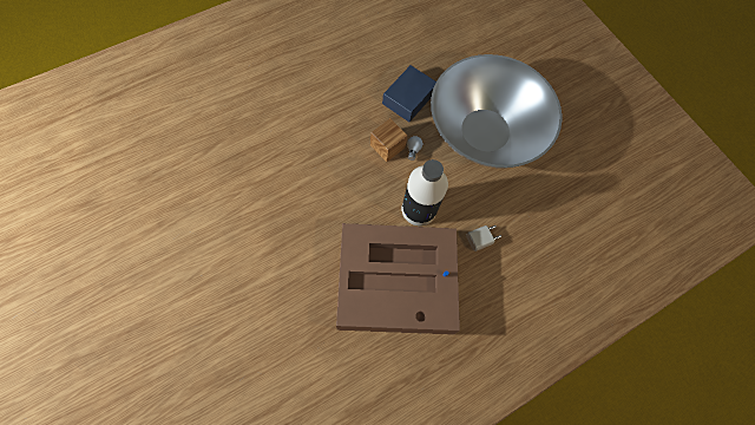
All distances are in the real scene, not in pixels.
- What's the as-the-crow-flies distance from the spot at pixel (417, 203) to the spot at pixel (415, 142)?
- 157 mm.
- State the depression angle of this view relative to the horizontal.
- 68 deg.
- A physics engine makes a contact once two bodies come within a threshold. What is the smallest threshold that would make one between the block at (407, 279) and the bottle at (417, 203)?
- 18 mm.
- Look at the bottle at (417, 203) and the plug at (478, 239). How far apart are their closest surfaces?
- 61 mm.
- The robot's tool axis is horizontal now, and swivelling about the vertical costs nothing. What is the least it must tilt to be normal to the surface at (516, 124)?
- 51 deg.
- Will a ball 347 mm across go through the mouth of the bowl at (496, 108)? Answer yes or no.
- No.
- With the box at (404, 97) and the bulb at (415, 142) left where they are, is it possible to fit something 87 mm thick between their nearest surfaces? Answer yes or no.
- No.
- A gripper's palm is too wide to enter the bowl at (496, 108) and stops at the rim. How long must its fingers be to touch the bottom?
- 73 mm.
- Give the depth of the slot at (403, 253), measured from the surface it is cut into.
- 24 mm.
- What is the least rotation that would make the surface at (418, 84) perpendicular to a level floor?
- 90 deg.
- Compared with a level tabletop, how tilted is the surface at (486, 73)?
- 50 deg.
